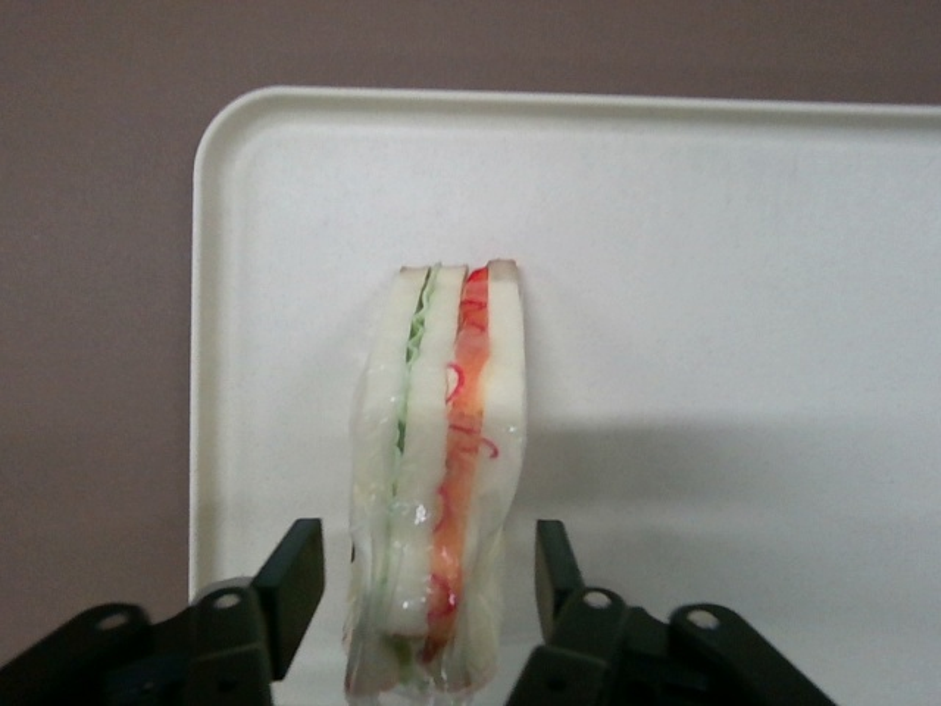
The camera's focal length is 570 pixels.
**Would the cream tray at (737, 293) remain out ahead of the end effector after it moves 11 cm forward?**
No.

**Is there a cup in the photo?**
No, there is no cup.

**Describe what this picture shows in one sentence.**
A sandwich in clear plastic wrap, with green and red-orange fillings, lies on a cream tray on a brown surface, with two black gripper fingers at the bottom of the view.

**on the wrist cam picture how far up or down is the cream tray at (737, 293) from where the fingers aim
Tell me briefly.**
Jog 6.8 cm up.

